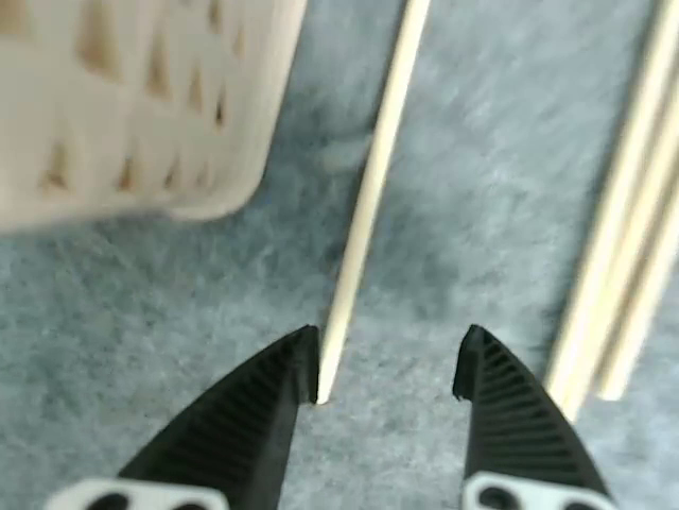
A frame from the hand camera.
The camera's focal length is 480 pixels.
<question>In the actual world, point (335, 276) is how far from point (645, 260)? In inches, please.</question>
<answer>About 3.3 in</answer>
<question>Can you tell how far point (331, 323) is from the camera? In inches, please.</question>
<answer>About 5.3 in</answer>
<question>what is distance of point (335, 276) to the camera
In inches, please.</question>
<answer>About 5.3 in</answer>
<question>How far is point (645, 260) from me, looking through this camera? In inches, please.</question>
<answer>About 5.1 in</answer>
